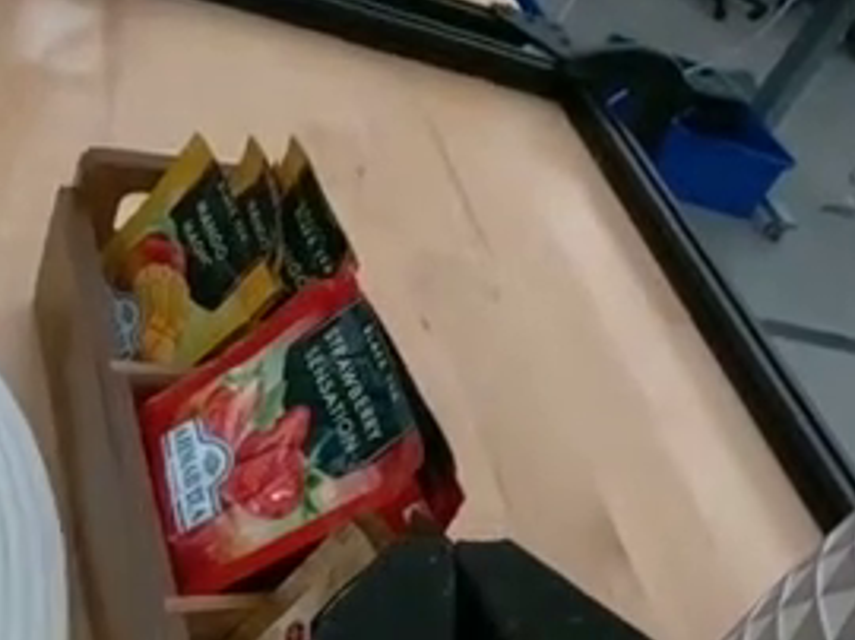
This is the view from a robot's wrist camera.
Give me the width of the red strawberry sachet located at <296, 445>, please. 7.0 centimeters, roughly.
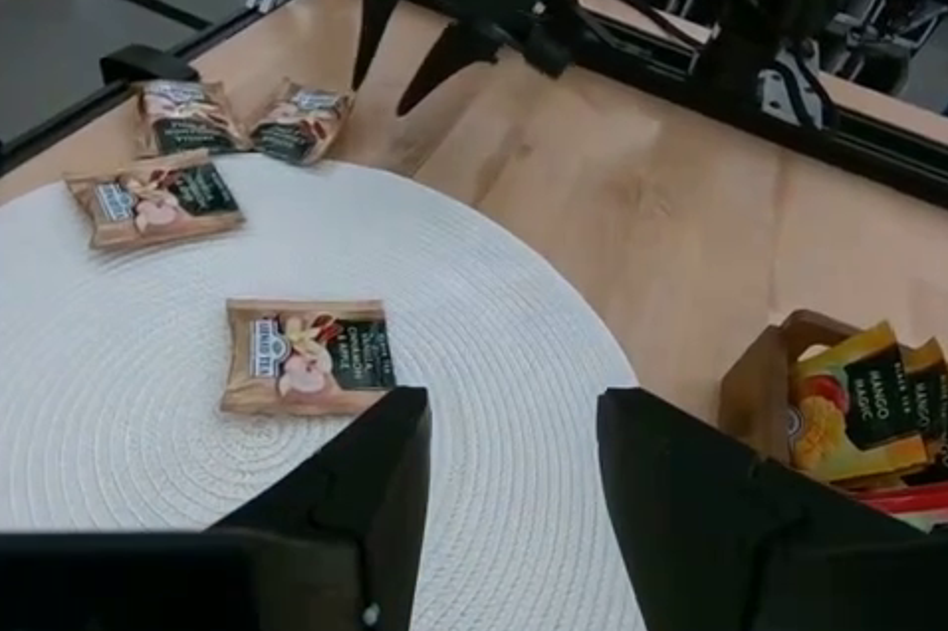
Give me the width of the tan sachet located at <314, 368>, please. 7.0 centimeters, roughly.
